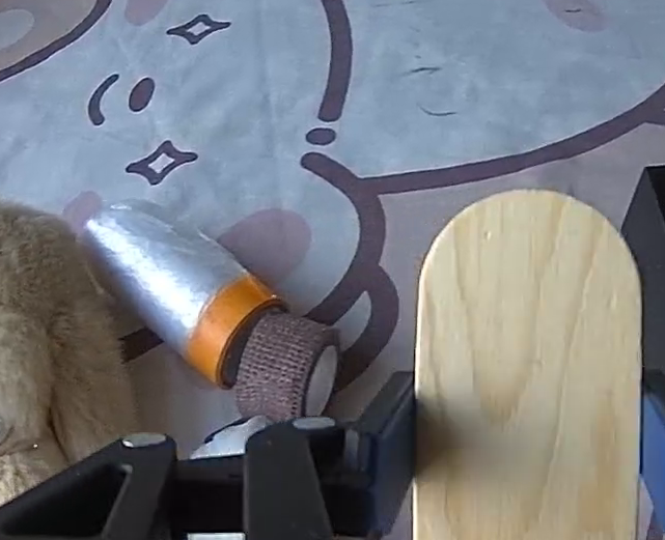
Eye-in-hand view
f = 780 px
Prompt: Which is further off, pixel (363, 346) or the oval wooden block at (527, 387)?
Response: Pixel (363, 346)

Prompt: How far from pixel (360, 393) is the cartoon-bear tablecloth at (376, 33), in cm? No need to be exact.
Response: Around 21 centimetres

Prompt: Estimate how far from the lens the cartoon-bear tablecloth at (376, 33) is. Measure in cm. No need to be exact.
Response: Around 42 centimetres

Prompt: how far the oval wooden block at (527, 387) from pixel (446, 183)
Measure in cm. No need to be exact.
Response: Around 23 centimetres

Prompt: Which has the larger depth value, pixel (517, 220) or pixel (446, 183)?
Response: Pixel (446, 183)

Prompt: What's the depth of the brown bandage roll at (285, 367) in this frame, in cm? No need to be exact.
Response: Around 28 centimetres

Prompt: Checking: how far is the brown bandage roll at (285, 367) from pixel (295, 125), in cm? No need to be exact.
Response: Around 16 centimetres

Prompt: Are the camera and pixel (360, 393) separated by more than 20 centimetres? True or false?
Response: True

